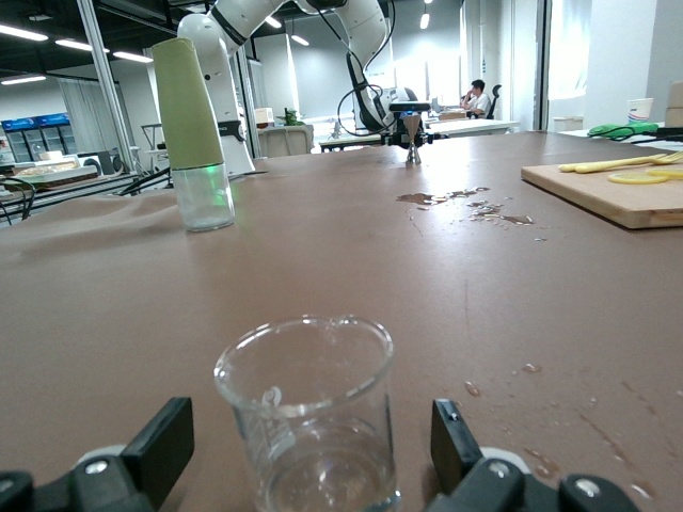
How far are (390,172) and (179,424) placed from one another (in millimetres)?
811

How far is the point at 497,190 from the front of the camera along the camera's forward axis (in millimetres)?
597

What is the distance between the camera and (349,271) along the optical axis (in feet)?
1.115

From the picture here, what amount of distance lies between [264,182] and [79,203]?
0.375 metres

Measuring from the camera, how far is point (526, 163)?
0.824 metres

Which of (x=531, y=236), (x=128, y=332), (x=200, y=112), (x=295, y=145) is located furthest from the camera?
(x=295, y=145)

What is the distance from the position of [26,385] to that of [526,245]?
1.196ft

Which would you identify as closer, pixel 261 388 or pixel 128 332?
pixel 261 388

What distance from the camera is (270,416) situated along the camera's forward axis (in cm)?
16.0

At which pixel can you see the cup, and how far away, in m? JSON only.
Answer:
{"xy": [310, 420], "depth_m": 0.169}

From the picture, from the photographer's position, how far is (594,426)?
0.153 m

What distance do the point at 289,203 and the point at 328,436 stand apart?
53.7 cm

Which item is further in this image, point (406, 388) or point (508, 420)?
point (406, 388)

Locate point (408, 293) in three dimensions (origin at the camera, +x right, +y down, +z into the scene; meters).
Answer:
(0.044, 0.025, 0.285)

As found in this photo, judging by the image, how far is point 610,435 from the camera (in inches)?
5.82

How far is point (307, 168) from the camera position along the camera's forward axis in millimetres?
1190

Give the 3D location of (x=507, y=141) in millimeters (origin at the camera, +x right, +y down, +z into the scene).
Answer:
(528, -377, 1328)

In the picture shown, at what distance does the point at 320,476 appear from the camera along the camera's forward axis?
5.67 inches
